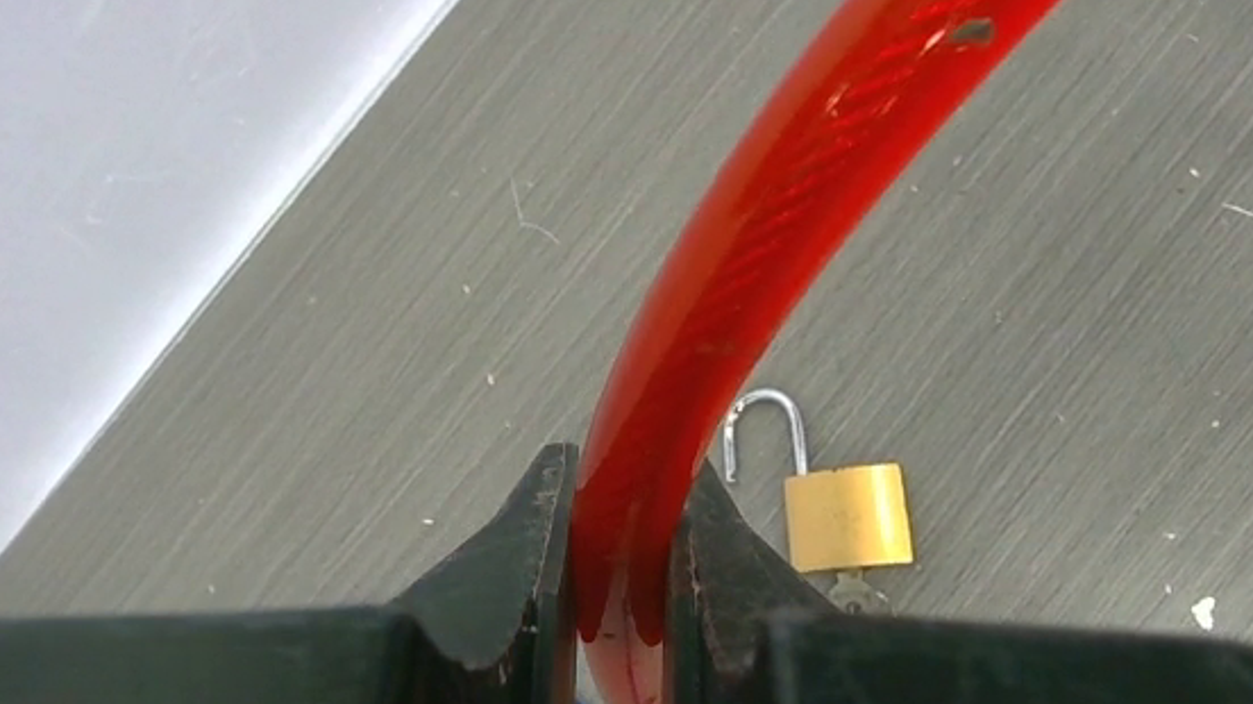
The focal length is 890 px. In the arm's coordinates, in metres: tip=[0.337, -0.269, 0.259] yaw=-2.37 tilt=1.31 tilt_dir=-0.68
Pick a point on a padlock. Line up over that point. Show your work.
Padlock: at (850, 509)
Where the gripper would land: (862, 623)
Error right in the image ≈ 0.002 m
Error up in the image ≈ 0.041 m
Image right, in the arm's axes = (cos(yaw), sin(yaw)) = (cos(-2.37), sin(-2.37)) = (-0.717, -0.697)
Image up, in the arm's axes = (-sin(yaw), cos(yaw)) = (0.697, -0.717)
Move = error right * image right + error up * image up = 0.002 * (-0.717, -0.697) + 0.041 * (0.697, -0.717) = (0.027, -0.031) m
Goal = tip + move = (0.337, -0.269) + (0.027, -0.031) = (0.364, -0.300) m
Length of the move = sqrt(0.027^2 + (-0.031)^2) = 0.041 m
Already lined up (within 0.02 m)? 0.041 >= 0.02, so no
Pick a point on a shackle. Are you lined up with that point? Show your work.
Shackle: at (775, 396)
Where the gripper would land: (862, 623)
Error right in the image ≈ -0.027 m
Error up in the image ≈ 0.096 m
Image right, in the arm's axes = (cos(yaw), sin(yaw)) = (cos(-2.37), sin(-2.37)) = (-0.717, -0.697)
Image up, in the arm's axes = (-sin(yaw), cos(yaw)) = (0.697, -0.717)
Move = error right * image right + error up * image up = -0.027 * (-0.717, -0.697) + 0.096 * (0.697, -0.717) = (0.086, -0.050) m
Goal = tip + move = (0.337, -0.269) + (0.086, -0.050) = (0.423, -0.319) m
Length of the move = sqrt(0.086^2 + (-0.050)^2) = 0.099 m
Lined up (within 0.02 m)? 0.099 >= 0.02, so no
